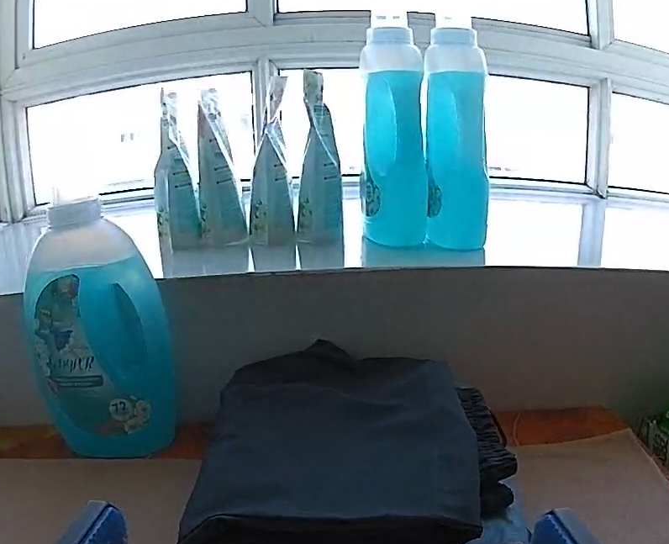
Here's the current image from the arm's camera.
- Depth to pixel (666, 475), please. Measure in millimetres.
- ~470 mm
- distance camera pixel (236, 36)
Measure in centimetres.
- ~117.8 cm
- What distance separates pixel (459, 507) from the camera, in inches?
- ~12.6 in
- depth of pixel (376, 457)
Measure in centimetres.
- ~38.6 cm
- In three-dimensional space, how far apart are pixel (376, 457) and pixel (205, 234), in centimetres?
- ~43.5 cm
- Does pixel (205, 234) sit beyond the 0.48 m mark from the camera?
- Yes
